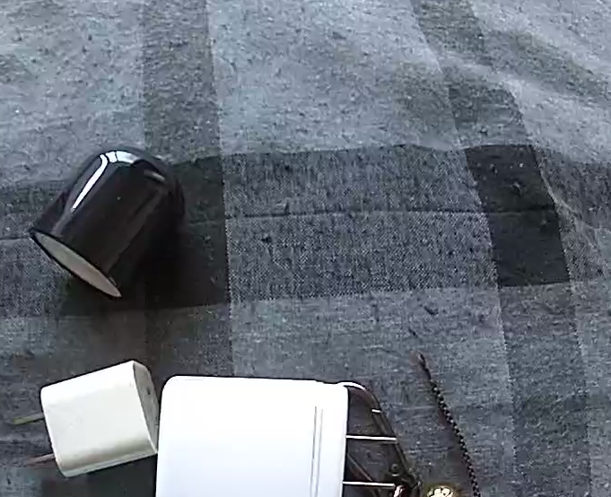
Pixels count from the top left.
The black cap near [113, 222] sits 15.2 cm from the camera.
The distance of the larger white charger near [252, 455] from the small white plug near [100, 419] is about 4.3 cm.
A string stretched from pixel [13, 313] to the grey plaid bed cover near [476, 127] would measure 18.0 cm.
